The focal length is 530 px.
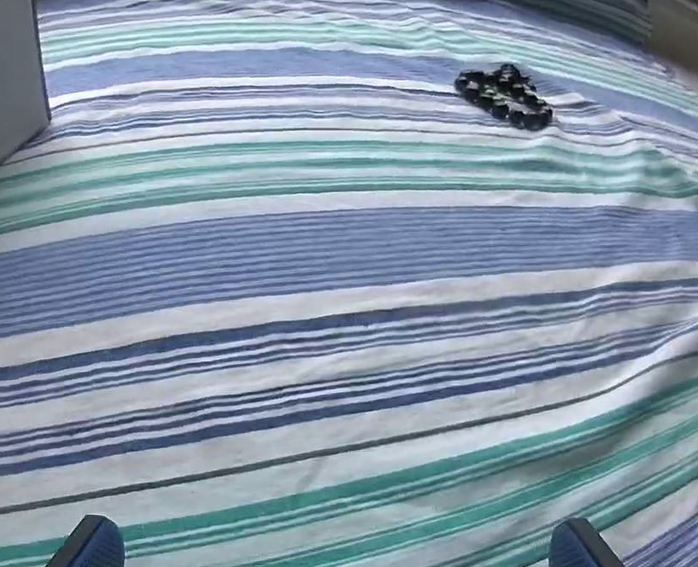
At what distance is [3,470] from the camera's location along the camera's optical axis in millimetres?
150

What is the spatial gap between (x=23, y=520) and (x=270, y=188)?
197 millimetres

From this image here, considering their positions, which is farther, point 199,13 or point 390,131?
point 199,13

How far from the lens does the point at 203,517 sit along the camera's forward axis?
0.514 feet

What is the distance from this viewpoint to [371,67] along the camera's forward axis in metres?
0.399

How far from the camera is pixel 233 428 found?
0.181m

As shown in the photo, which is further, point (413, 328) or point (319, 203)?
point (319, 203)

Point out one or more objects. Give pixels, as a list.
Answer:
- dark beaded bracelet (505, 96)

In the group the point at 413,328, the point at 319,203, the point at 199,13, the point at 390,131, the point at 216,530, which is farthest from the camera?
the point at 199,13

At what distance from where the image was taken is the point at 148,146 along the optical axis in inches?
11.16

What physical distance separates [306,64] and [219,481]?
1.054 feet

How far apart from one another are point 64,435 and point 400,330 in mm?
143

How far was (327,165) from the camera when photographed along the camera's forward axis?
0.971 feet

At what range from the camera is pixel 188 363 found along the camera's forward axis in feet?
0.640

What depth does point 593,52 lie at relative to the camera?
594 millimetres

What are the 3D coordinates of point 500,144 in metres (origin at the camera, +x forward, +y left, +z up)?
(0.354, -0.106, 0.100)

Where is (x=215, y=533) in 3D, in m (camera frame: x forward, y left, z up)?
(0.154, 0.044, -0.080)

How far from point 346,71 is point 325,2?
0.170m
